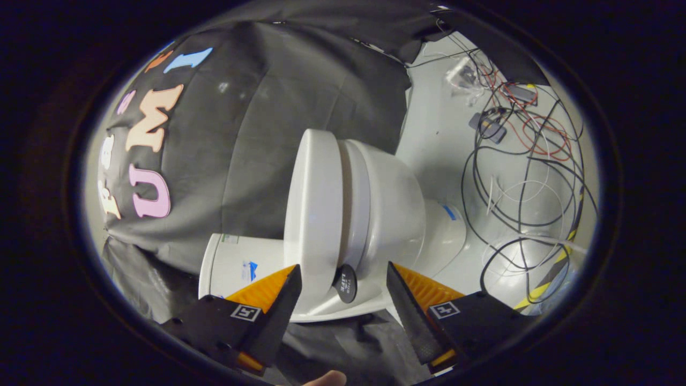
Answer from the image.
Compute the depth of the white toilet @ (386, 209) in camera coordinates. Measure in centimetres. 18.7
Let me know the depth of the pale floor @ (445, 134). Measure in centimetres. 49.4
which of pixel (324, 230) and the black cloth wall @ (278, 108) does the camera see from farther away black cloth wall @ (278, 108)
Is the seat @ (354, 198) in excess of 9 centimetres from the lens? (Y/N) Y
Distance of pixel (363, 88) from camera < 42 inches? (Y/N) Y
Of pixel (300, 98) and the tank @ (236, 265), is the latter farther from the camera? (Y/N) N
